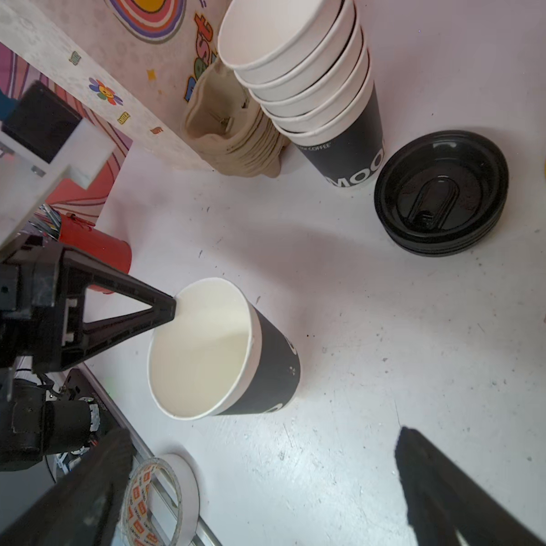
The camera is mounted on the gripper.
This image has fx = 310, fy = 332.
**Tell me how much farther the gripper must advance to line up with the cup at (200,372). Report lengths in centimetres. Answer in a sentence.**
The gripper's remaining advance to be level with the cup at (200,372) is 12.2 centimetres.

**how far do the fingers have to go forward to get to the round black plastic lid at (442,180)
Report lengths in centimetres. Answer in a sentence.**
In the pointing direction, the distance still to close between the jaws and the round black plastic lid at (442,180) is 20.0 centimetres.

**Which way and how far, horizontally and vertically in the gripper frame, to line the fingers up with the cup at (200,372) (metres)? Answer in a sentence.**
The sideways and vertical offset from the gripper's axis to the cup at (200,372) is 0.052 metres left and 0.088 metres down.

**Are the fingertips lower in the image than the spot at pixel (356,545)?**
No.

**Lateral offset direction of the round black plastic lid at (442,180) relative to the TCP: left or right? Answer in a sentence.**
Relative to the end effector, the round black plastic lid at (442,180) falls on the right.

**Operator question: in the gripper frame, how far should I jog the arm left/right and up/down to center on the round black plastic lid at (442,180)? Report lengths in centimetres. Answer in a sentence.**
To center the round black plastic lid at (442,180) on the tool axis, the gripper moves 14.9 centimetres right and 3.7 centimetres up.

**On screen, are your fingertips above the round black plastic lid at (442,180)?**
No.

